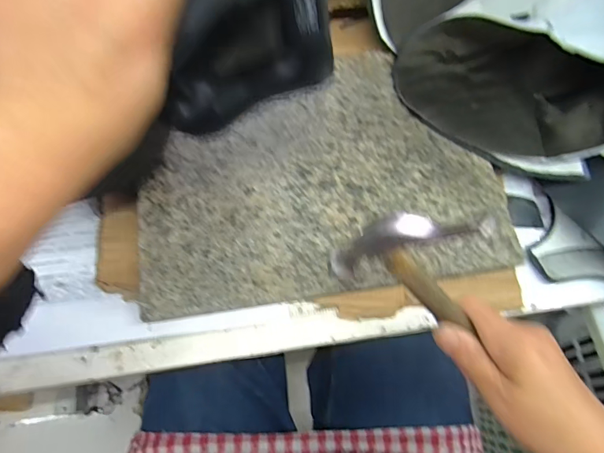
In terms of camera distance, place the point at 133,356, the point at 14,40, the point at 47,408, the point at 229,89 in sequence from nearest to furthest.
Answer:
the point at 14,40 → the point at 229,89 → the point at 133,356 → the point at 47,408

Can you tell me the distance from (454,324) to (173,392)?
315 mm

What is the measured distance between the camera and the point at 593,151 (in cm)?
43.6

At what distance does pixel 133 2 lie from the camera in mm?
197

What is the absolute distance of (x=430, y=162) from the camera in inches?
18.05

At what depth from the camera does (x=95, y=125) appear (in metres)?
0.203

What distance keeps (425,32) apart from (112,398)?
44.39 inches

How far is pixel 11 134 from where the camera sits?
0.184 metres

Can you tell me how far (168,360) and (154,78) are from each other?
287 millimetres

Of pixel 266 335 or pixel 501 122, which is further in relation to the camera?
pixel 501 122

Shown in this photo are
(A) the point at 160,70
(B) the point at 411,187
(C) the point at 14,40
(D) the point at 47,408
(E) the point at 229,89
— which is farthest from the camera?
(D) the point at 47,408

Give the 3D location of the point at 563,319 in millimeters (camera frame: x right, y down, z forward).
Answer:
(443, 158, 673)

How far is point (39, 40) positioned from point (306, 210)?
11.20 inches

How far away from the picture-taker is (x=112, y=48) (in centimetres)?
19.5

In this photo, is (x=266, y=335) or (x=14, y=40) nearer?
(x=14, y=40)

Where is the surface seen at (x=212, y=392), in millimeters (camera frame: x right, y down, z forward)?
(-101, 186, 444)

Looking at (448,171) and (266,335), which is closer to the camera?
(266,335)

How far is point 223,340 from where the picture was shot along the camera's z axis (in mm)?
407

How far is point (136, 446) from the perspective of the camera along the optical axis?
1.465 feet

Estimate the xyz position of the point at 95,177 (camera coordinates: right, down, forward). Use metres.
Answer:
(-0.113, -0.027, 0.217)

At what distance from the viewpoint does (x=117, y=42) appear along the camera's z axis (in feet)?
0.641

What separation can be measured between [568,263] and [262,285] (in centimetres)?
33.9

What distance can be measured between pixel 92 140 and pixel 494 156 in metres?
0.420
